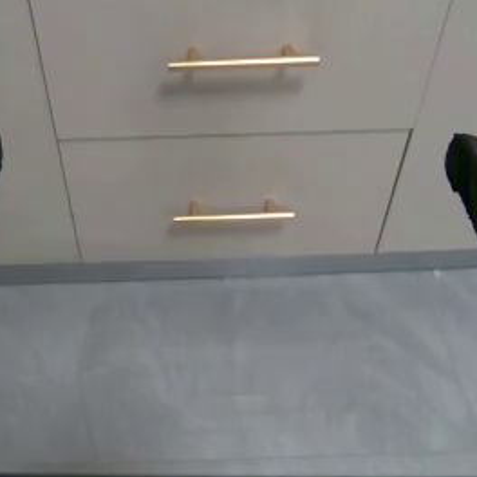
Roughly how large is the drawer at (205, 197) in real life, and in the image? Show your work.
Physical span ≈ 41.5 cm
Endpoints: (72, 202), (388, 192)
Span in pixels = √((388 − 72)² + (202 − 192)²) = 316 px
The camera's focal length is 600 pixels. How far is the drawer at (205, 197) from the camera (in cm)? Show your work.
Distance = focal length × physical span / span in pixels = 600 × 41.5 / 316 = 78.8 cm
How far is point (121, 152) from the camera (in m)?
0.716
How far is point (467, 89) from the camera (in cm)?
67.7
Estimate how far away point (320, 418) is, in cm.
78.5
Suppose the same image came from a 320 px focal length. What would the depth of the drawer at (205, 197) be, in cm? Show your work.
Distance = focal length × physical span / span in pixels = 320 × 41.5 / 316 = 42.0 cm
